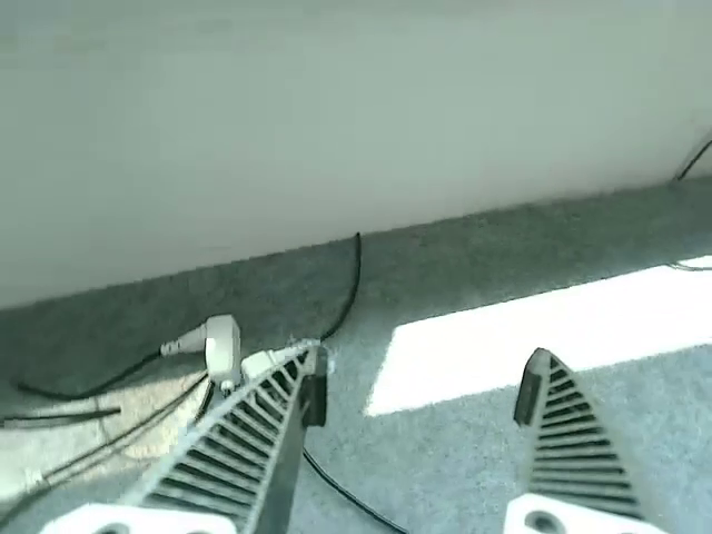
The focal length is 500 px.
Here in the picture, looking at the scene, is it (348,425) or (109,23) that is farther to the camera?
(348,425)

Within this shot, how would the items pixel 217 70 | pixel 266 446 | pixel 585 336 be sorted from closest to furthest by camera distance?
1. pixel 266 446
2. pixel 217 70
3. pixel 585 336

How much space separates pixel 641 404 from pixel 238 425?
0.378 metres

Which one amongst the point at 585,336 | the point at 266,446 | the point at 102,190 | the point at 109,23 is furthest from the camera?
the point at 585,336

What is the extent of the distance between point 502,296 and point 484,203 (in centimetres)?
9.1

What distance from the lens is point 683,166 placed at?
1.669 feet

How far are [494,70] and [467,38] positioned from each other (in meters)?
0.038

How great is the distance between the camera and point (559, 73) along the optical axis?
373mm

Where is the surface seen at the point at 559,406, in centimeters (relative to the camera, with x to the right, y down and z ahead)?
(3.9, 2.8, 10.2)

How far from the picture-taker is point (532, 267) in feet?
1.549

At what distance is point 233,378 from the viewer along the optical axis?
0.401 metres

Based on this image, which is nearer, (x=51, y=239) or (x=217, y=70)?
(x=217, y=70)

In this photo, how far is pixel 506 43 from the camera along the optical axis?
1.116 feet

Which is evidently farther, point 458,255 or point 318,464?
point 458,255

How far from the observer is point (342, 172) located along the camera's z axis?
40.2 cm

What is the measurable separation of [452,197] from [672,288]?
0.212 m

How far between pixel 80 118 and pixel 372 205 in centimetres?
22.6

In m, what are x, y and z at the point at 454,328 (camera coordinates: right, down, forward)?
(0.075, 0.053, 0.439)

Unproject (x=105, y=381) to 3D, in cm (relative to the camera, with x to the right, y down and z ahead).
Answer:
(-21.7, 9.3, 41.5)

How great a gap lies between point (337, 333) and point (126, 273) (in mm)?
195

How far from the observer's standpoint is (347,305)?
1.500ft

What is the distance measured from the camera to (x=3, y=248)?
1.287 feet

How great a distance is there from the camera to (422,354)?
0.425 m
